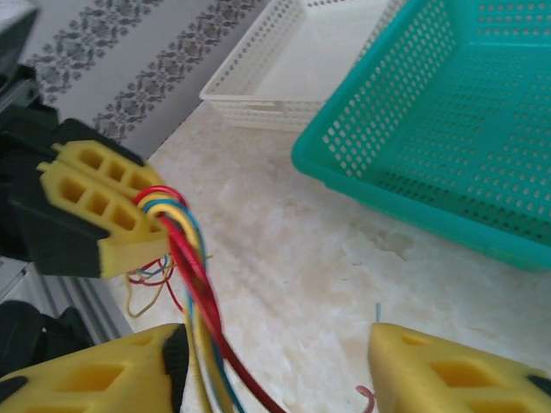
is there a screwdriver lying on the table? No, there's no screwdriver in view on the table.
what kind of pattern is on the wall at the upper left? It has bands of dark grey ornamental, floral-looking motifs on a lighter background.
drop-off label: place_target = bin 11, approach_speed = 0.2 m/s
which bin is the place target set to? The place target is bin 11.
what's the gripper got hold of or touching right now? a bundle of colored wires
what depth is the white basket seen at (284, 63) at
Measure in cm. 65.0
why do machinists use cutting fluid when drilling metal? It cools and lubricates the cut, so the bit lasts longer and the hole comes out cleaner.
